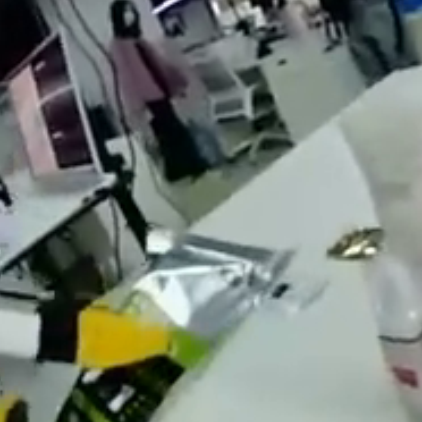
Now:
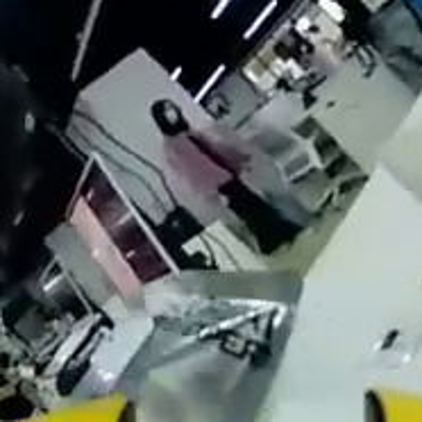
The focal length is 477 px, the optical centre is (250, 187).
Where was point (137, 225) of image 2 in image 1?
[75, 109]
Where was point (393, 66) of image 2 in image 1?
[355, 51]
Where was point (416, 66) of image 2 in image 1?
[375, 60]
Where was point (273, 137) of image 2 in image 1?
[217, 71]
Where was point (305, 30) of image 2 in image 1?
out of view
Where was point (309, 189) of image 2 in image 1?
[231, 134]
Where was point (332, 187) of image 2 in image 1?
[253, 140]
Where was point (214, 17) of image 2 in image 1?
out of view
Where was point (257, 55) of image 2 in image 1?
out of view
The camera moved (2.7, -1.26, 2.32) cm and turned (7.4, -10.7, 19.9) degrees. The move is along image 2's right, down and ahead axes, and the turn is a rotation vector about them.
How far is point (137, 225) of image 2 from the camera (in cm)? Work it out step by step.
In image 1: (75, 109)
Lens distortion: too large to triangulate
Depth ≈ 71.1 cm
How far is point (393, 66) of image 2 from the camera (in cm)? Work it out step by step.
In image 1: (355, 51)
Lens distortion: too large to triangulate
Depth ≈ 250.4 cm
